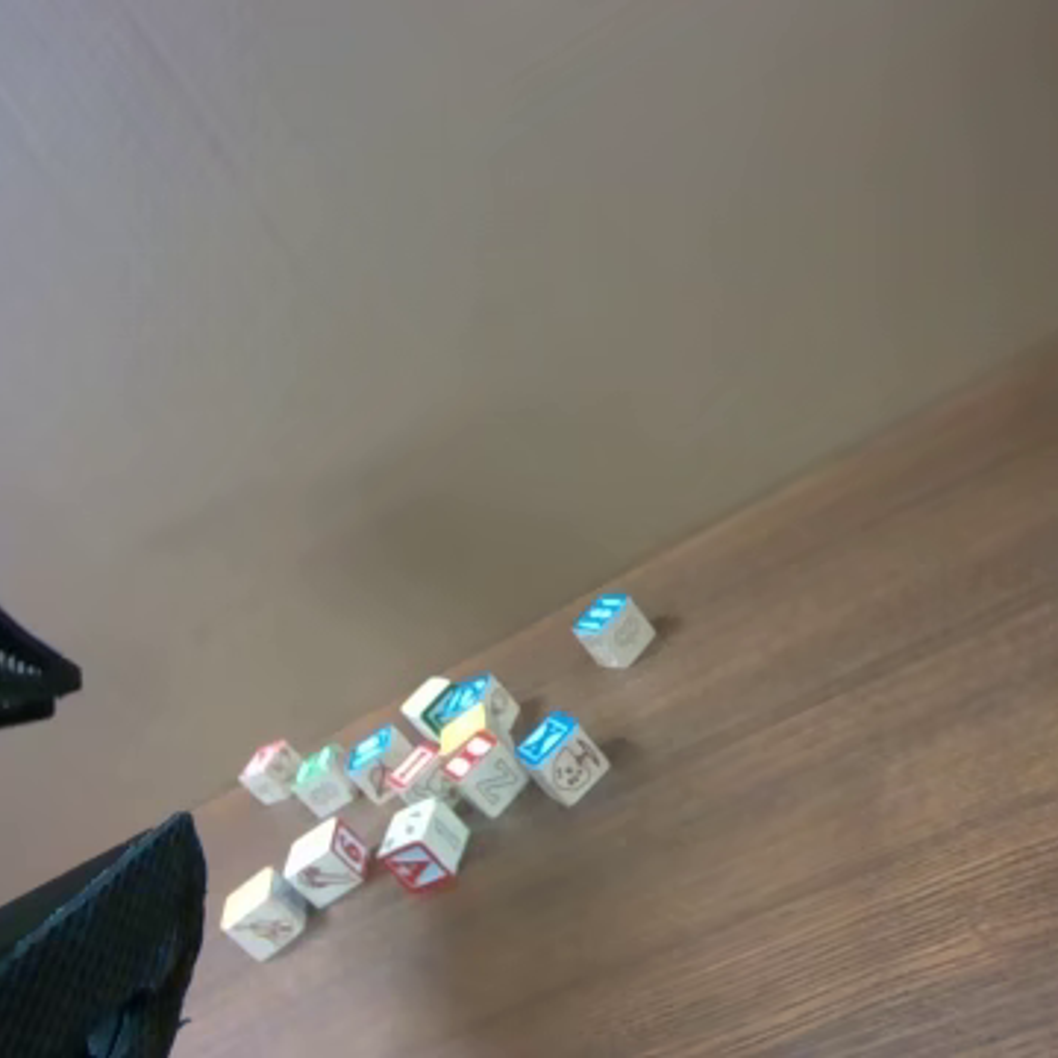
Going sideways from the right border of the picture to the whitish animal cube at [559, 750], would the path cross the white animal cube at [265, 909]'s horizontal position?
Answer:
no
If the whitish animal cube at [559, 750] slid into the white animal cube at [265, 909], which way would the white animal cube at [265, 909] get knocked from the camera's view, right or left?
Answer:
left
